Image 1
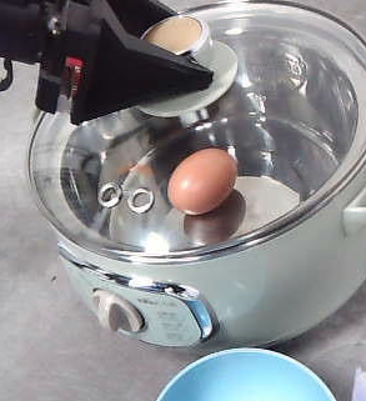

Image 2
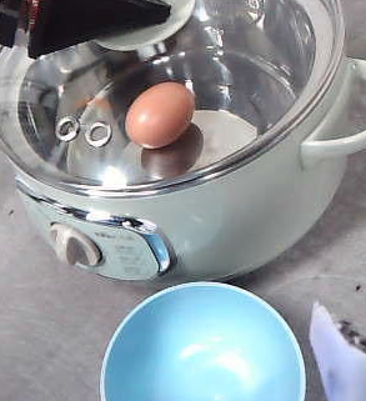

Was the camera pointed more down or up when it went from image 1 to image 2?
down
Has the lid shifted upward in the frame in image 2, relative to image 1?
yes
